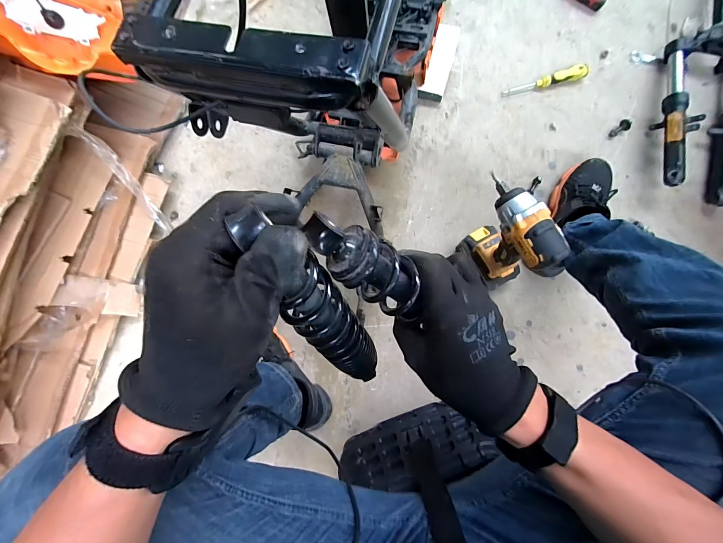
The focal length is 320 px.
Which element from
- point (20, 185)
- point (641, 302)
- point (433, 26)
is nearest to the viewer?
point (641, 302)

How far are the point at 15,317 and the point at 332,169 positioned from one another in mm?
675

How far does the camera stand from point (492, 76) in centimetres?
77.3

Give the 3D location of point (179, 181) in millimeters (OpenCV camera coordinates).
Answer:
(-428, -211, 741)

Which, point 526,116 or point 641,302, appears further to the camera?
point 526,116

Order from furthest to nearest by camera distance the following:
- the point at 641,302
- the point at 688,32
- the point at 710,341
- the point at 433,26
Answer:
1. the point at 688,32
2. the point at 433,26
3. the point at 641,302
4. the point at 710,341

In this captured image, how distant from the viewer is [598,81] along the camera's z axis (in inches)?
30.22

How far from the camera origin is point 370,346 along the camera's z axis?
35.6cm

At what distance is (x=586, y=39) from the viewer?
789 millimetres

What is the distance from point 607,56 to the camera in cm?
77.7

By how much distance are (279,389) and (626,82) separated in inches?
41.18

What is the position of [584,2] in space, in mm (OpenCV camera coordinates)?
(554, -669, 784)

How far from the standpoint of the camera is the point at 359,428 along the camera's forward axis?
0.669m

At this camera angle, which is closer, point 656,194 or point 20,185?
point 20,185

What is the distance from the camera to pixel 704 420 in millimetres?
282

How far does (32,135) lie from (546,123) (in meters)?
1.044

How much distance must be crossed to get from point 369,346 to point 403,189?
491mm

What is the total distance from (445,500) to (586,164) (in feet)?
2.250

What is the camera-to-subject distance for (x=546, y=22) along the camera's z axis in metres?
0.795

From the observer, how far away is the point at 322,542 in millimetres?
322

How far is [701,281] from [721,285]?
1.7cm

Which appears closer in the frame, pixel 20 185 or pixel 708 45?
pixel 20 185

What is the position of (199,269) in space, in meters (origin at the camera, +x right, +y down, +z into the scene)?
(-0.081, -0.001, 0.158)
